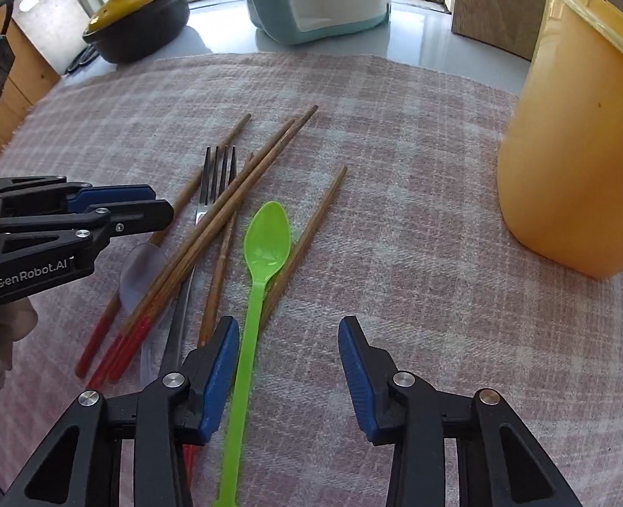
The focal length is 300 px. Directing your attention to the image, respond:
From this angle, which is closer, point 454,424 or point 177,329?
point 454,424

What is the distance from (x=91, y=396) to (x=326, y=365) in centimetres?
10.3

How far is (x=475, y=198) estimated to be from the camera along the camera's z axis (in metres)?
0.160

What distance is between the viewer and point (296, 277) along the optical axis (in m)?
0.152

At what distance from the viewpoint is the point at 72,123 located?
24.6cm

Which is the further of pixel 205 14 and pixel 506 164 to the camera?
pixel 205 14

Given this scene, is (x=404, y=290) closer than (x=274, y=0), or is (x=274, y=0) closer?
(x=404, y=290)

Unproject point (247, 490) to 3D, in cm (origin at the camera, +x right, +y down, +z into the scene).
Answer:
(-2.9, 12.0, 11.0)

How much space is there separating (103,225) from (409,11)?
1.362ft

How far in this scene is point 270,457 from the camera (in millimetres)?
117

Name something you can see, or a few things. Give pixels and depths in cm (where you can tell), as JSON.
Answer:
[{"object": "clear spoon", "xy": [142, 270]}, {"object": "green plastic spoon", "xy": [269, 236], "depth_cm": 15.3}, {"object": "yellow tub", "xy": [582, 145]}]

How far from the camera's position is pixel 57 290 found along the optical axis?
0.162m

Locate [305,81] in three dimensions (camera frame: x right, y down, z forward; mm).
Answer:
(-3, -141, 213)

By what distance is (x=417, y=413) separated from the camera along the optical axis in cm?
6.4

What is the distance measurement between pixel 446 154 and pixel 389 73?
0.097m

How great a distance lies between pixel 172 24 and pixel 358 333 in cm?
42.5

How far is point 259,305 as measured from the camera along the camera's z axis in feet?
0.457

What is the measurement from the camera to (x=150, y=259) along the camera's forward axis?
0.525 ft
